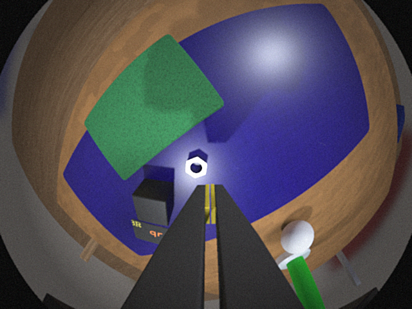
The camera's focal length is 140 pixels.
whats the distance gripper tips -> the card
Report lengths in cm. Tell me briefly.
Around 16.1 centimetres to the card.

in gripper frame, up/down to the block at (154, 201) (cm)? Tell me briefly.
Jog 2.3 centimetres down.

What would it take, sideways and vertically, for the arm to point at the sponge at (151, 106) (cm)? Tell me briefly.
About 4.3 centimetres left and 5.9 centimetres up.

